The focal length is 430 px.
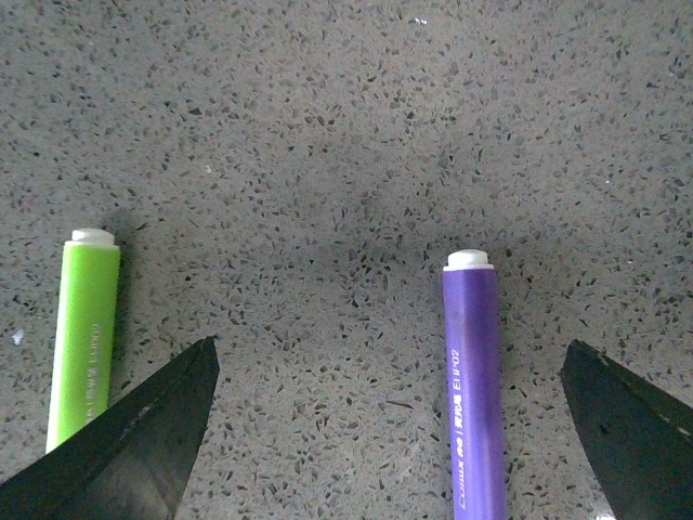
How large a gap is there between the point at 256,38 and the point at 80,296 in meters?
0.10

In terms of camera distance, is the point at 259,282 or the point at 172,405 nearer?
the point at 172,405

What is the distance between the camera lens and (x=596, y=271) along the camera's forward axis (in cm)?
13.5

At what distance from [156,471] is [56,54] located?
0.483ft

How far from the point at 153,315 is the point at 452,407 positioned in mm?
99

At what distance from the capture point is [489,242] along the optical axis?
13.7 centimetres

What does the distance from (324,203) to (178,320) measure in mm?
60

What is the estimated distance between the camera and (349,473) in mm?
133

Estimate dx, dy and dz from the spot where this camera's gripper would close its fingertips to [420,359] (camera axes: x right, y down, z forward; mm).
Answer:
(14, 7, 33)

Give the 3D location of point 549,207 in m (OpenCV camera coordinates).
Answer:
(0.065, -0.019, 0.137)

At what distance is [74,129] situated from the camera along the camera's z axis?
145mm

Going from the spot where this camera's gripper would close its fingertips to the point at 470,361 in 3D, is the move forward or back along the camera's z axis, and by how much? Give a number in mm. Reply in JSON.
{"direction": "forward", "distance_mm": 27}

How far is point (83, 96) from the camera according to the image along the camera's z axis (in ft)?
0.48

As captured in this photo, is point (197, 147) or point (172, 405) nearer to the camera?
point (172, 405)

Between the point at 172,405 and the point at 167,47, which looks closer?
the point at 172,405

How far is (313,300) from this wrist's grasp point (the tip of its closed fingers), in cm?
4.2

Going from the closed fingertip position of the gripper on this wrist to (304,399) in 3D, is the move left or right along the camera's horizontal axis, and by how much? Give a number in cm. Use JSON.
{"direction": "left", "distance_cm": 2.2}

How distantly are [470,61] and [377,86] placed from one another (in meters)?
0.03

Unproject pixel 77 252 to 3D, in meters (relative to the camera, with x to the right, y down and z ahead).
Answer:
(-0.081, -0.004, 0.129)

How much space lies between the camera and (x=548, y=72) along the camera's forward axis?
5.53 inches

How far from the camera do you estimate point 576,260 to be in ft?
0.45

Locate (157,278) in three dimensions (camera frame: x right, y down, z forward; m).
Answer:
(-0.061, 0.004, 0.140)

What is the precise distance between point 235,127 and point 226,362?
77mm

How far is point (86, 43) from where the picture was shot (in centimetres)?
14.7

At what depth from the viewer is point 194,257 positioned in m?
0.14
